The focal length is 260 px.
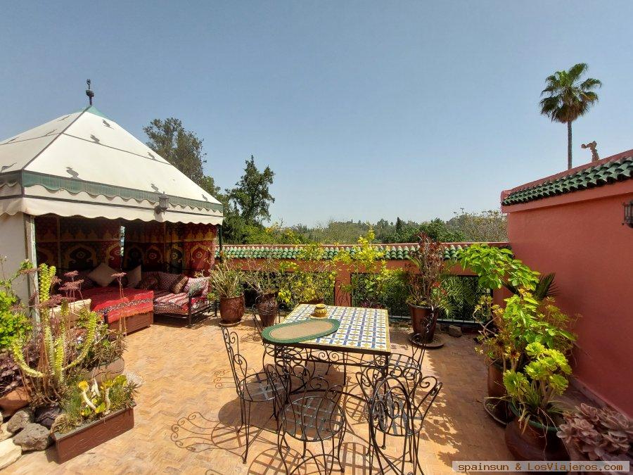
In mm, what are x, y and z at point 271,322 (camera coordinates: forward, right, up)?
(5848, -1011, -1927)

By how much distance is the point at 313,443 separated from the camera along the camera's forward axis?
109 inches

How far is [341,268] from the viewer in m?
6.97

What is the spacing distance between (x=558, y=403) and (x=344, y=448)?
2158mm

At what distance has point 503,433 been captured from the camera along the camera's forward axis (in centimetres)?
291

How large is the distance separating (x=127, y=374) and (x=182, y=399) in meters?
1.21

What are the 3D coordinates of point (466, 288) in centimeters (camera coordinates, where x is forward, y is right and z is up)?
(608, 354, -121)

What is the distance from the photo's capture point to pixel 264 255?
26.0 feet

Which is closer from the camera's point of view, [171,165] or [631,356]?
[631,356]

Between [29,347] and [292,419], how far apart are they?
3.43 metres

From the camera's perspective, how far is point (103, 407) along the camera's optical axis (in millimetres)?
2795

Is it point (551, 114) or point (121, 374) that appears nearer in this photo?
point (121, 374)

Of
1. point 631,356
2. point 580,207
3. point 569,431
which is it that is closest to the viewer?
point 569,431

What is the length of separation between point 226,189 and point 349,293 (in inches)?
879

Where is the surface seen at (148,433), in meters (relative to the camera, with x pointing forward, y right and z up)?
(2.90, -1.88, -2.20)

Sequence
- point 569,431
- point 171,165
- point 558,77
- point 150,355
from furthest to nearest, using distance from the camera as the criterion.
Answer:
point 558,77 → point 171,165 → point 150,355 → point 569,431

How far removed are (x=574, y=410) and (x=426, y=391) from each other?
5.64 feet

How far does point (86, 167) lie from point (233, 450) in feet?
17.5

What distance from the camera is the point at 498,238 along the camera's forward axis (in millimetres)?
19984

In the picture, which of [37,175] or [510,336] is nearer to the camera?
[510,336]

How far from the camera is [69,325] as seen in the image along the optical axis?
3.63 metres

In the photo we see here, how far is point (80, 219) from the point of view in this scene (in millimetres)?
7047

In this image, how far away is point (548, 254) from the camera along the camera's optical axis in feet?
14.8
